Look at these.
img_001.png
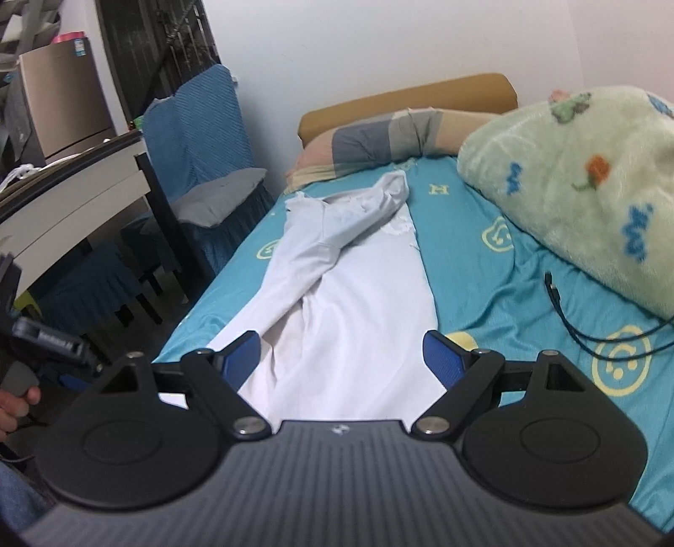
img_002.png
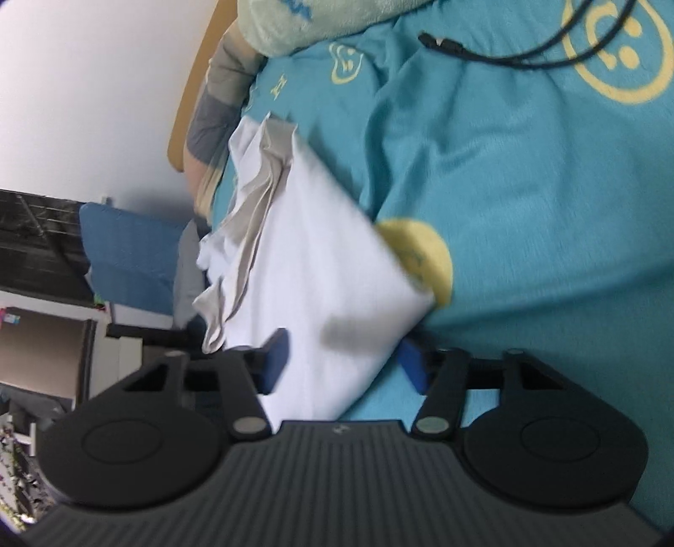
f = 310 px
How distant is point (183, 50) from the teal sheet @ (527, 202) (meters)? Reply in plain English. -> About 1.168 m.
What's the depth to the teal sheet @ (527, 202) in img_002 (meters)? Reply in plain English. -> Somewhere near 0.120 m.
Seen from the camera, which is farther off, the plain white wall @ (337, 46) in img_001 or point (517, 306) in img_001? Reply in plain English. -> The plain white wall @ (337, 46) in img_001 lies farther out.
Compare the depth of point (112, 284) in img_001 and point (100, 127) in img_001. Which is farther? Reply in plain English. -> Looks like point (100, 127) in img_001.
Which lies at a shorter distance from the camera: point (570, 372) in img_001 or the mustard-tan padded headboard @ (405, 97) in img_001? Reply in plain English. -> Point (570, 372) in img_001 is closest.
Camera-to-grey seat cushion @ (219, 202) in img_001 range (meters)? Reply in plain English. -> Close to 0.985 m.
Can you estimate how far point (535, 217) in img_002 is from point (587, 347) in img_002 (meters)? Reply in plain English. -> About 0.059 m.
